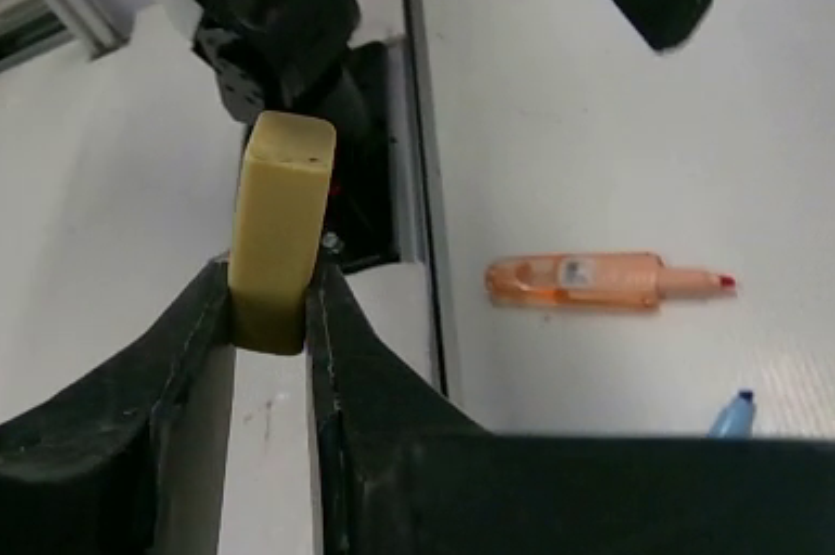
Distance from the blue marker at pixel (734, 421) to the tan eraser at pixel (287, 168)? Approximately 29 cm.
If you measured the tan eraser with a tape, what would you get along its longest side? Approximately 4 cm.
